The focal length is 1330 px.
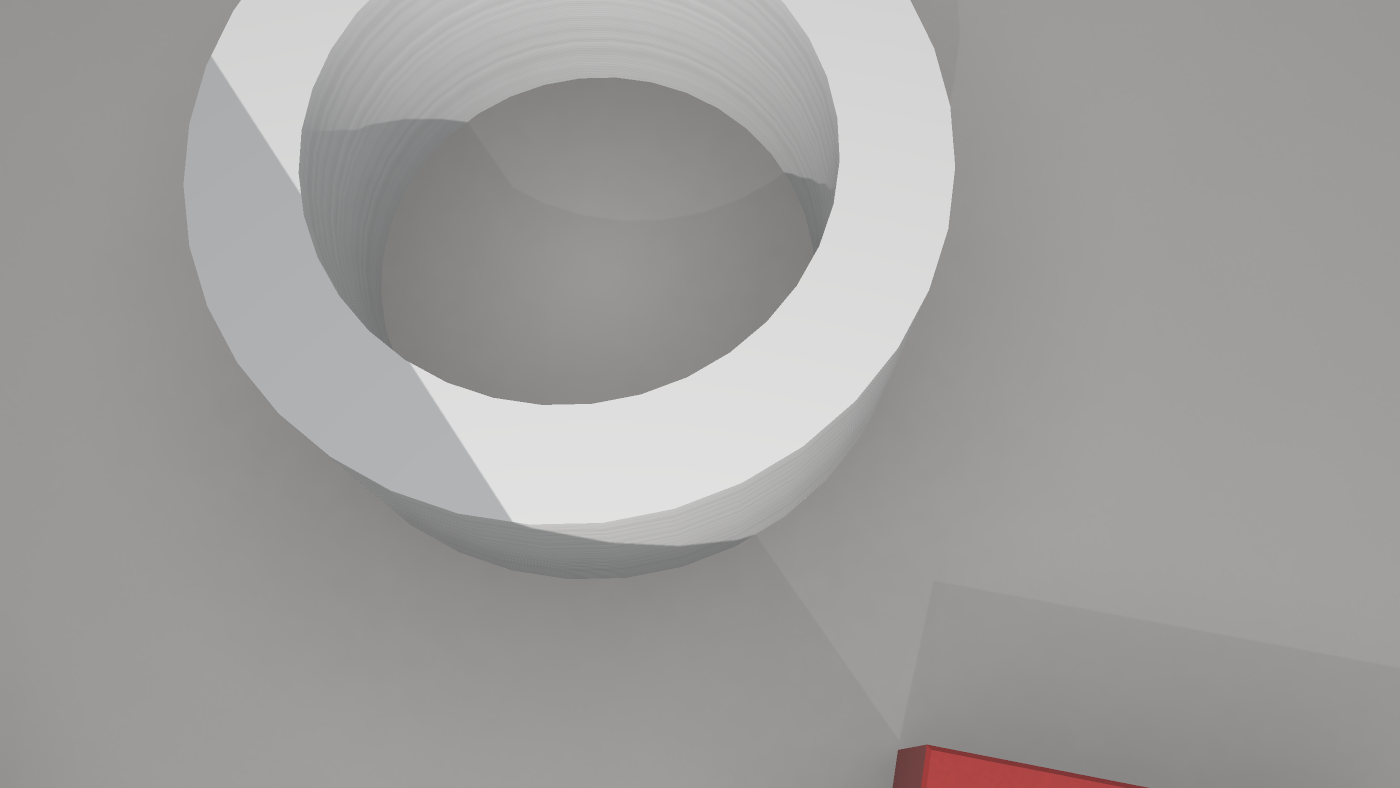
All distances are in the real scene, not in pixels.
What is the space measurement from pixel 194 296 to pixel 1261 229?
18.7 centimetres

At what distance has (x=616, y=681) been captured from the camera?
0.702ft

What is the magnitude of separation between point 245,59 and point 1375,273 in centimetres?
18.9

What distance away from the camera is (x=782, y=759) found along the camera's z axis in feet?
0.690

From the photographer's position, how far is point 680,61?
0.765 feet

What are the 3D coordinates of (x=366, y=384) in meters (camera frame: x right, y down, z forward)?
(-0.044, -0.001, 0.178)

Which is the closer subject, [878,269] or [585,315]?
[878,269]

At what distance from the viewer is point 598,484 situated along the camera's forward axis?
17.4 cm

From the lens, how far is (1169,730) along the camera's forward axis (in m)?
0.211

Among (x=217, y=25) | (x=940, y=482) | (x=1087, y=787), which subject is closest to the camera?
(x=1087, y=787)

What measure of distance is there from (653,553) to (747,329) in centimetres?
4.8

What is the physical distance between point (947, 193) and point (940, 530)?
0.062 metres

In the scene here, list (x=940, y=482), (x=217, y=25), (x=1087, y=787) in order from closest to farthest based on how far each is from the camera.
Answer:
(x=1087, y=787) → (x=940, y=482) → (x=217, y=25)

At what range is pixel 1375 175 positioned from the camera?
0.778 ft

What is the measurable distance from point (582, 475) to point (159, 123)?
0.123 metres

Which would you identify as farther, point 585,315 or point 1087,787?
point 585,315

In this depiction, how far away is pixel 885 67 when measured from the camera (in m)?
0.190

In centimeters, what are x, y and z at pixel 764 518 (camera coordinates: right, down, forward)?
(1.0, 2.0, 21.1)

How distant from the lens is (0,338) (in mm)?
231

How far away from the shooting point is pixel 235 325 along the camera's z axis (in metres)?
0.181

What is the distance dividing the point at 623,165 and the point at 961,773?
0.120m

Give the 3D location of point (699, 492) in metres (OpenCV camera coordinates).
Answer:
(0.000, 0.013, 0.173)
